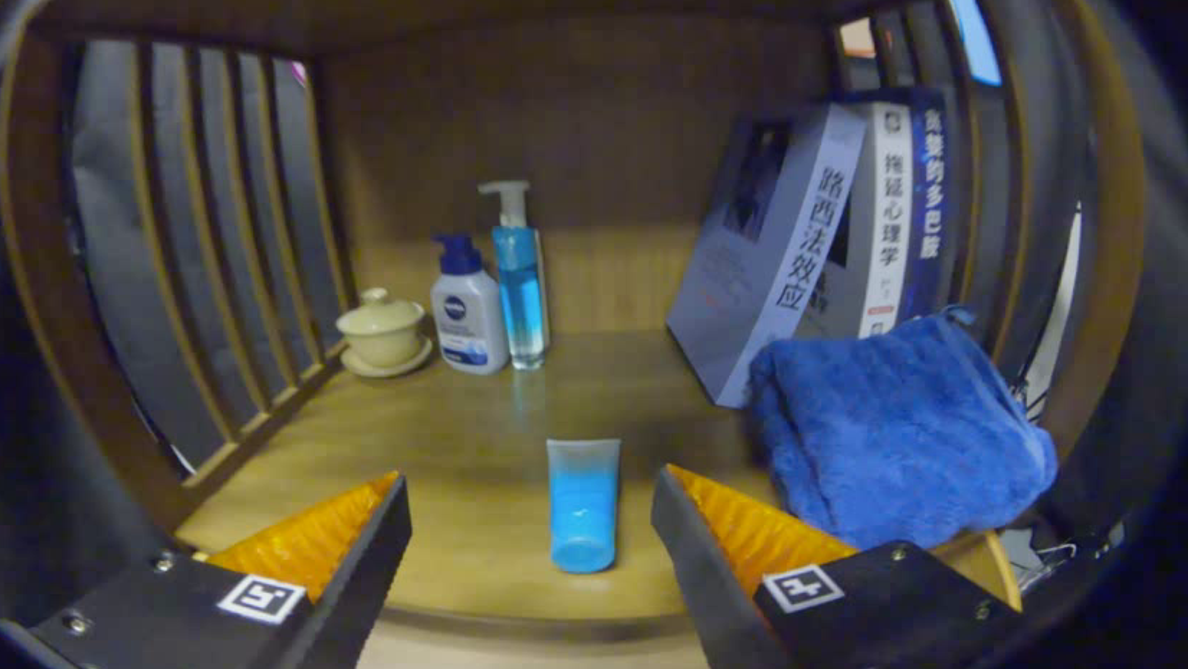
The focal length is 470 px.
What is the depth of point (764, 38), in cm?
36.2
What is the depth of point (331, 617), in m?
0.07
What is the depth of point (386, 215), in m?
0.48
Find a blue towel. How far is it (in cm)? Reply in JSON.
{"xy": [915, 461], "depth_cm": 16.1}
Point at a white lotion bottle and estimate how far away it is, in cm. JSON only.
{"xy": [468, 299], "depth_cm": 40.2}
